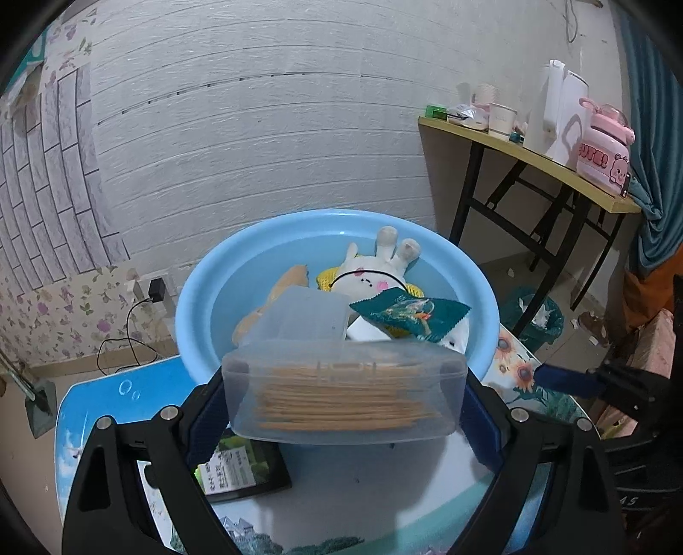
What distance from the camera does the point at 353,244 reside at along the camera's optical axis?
0.968 feet

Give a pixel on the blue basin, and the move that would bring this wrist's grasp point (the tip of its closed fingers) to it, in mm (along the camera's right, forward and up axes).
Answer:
(482, 299), offset (111, 58, 24)

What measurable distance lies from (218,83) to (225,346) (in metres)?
0.581

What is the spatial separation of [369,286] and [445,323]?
9.4 cm

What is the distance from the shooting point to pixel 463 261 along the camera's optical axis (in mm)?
227

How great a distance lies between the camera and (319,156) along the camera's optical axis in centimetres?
62.8

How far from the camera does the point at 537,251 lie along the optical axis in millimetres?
550

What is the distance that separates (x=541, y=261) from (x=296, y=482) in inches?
73.58

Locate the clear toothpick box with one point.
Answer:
[342, 390]

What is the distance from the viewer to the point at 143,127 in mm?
391

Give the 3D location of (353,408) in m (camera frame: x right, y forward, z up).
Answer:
(0.003, 0.084, -0.043)

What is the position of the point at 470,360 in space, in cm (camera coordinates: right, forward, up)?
(7.8, 14.3, -4.6)

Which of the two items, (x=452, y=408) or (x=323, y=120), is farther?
(x=323, y=120)

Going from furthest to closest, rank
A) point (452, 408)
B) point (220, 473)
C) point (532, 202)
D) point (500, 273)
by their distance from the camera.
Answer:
point (500, 273) > point (532, 202) > point (220, 473) > point (452, 408)

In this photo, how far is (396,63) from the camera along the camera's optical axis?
0.506m

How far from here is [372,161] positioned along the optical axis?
2.255 feet

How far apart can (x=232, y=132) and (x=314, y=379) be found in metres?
0.628

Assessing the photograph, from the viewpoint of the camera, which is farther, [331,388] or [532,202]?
[532,202]

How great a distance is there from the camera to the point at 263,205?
657mm
